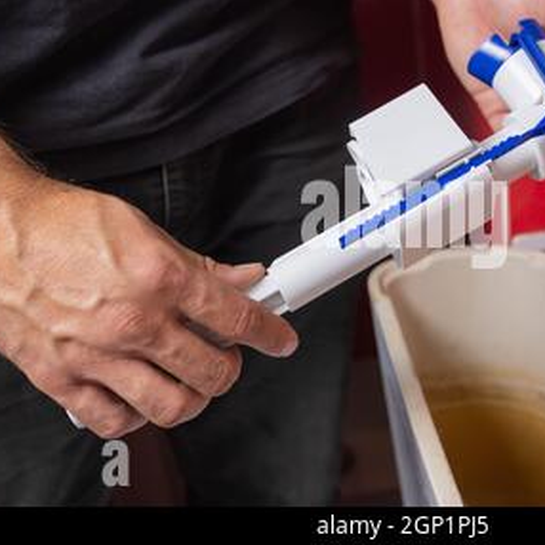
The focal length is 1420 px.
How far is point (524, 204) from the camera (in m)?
1.03
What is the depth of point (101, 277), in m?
0.73
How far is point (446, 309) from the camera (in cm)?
107.7
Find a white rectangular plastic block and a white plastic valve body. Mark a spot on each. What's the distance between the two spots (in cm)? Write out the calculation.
White rectangular plastic block: at (408, 138), depth ≈ 78.1 cm
White plastic valve body: at (444, 149), depth ≈ 77.5 cm
Offset across the image ≈ 2.1 cm
Depth offset = 78.1 - 77.5 = 0.6 cm
Distance = √(offset across the image² + depth offset²) = √(2.1² + 0.6²) = 2.2 cm
